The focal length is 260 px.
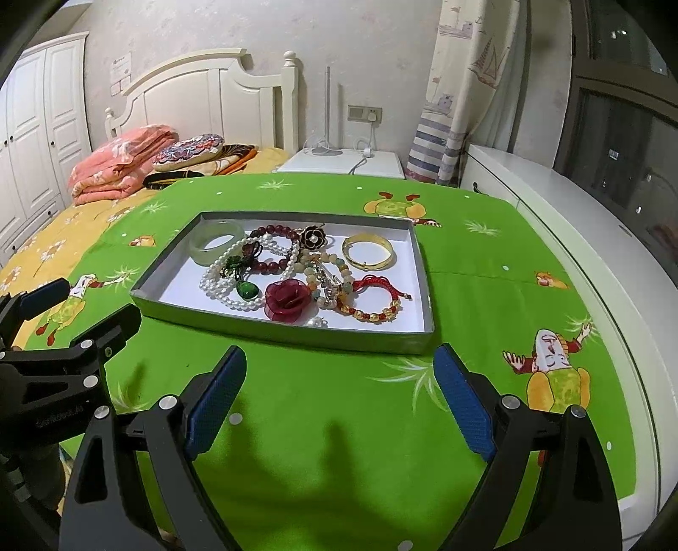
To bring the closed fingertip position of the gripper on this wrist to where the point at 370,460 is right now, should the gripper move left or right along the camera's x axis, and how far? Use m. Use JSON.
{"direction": "right", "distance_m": 0.019}

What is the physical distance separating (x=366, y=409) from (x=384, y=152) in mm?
1331

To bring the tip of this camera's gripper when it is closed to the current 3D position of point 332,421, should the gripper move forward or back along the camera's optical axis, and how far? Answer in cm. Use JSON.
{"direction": "forward", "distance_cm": 3.7}

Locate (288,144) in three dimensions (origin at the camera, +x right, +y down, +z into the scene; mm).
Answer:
(-282, -730, 1257)

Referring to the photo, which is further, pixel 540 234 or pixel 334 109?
pixel 334 109

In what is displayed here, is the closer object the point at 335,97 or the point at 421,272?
the point at 421,272

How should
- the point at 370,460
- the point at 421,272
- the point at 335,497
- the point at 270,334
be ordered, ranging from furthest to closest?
the point at 421,272
the point at 270,334
the point at 370,460
the point at 335,497

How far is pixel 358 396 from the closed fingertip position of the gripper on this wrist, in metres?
0.073

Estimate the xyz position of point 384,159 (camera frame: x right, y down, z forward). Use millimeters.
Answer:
(206, -576, 1140)

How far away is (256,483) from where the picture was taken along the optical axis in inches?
5.00

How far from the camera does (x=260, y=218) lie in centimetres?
32.8

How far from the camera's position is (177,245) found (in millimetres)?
284

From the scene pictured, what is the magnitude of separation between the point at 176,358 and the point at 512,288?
36.9 cm

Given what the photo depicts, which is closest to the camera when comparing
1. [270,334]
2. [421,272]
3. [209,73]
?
[270,334]

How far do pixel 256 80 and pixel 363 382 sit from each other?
4.780 feet

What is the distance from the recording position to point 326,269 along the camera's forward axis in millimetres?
276

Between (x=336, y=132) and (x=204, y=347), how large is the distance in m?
1.325

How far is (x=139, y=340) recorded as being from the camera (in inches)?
7.95

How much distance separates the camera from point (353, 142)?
1.255 meters

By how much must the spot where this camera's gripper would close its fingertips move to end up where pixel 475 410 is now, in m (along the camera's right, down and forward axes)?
(0.044, 0.007, -0.057)

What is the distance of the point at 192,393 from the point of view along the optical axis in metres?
0.074

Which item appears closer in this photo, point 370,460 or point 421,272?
point 370,460

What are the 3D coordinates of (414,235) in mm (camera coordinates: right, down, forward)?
(83, -50, 286)

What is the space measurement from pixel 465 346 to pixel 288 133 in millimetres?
1366

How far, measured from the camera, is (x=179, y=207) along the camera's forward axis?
0.412 metres

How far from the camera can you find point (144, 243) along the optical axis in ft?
1.061

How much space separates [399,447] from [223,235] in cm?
32.3
